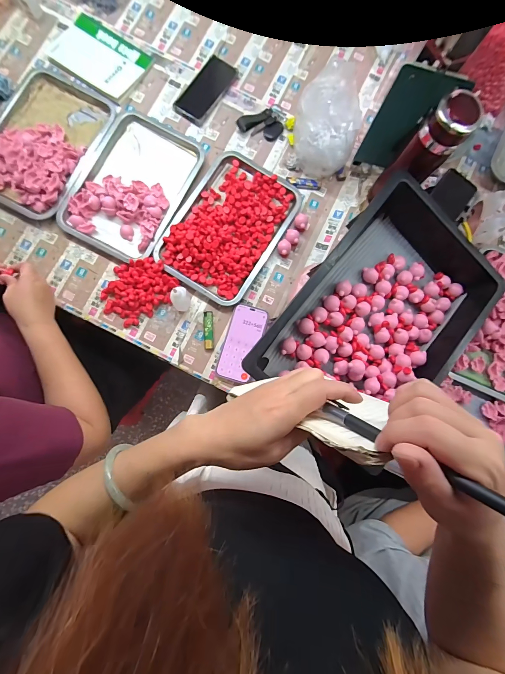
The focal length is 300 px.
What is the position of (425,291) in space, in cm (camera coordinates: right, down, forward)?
(36.7, -9.5, 62.7)

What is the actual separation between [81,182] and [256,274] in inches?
17.33

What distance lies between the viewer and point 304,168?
2.286 feet

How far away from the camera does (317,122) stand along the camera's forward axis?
1.932 feet

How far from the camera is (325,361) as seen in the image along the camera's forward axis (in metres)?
0.558

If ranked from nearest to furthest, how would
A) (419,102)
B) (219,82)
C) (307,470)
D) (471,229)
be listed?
(307,470) → (419,102) → (471,229) → (219,82)

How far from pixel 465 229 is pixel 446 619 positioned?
685 millimetres

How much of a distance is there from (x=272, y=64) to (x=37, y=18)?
589 millimetres

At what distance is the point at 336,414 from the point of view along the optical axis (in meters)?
0.225

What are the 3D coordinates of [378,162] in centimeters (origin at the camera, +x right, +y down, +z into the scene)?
(26.1, -36.1, 61.4)

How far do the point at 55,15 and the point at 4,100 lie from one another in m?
0.267

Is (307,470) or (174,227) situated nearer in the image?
(307,470)

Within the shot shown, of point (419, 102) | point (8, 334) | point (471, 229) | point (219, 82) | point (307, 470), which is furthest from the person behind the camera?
point (219, 82)

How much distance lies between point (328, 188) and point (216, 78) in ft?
1.268

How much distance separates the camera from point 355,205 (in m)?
0.670

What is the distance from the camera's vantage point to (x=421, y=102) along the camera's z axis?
50.1 centimetres

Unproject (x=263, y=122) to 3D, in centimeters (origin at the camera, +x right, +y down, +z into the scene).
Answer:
(2.6, -51.2, 70.9)

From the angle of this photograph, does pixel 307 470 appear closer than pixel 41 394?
Yes

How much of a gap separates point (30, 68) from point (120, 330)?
68.2 centimetres

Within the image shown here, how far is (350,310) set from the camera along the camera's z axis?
56.6 centimetres

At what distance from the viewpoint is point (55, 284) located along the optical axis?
64.0 centimetres

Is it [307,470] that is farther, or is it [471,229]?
[471,229]

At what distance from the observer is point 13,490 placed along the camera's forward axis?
405 mm
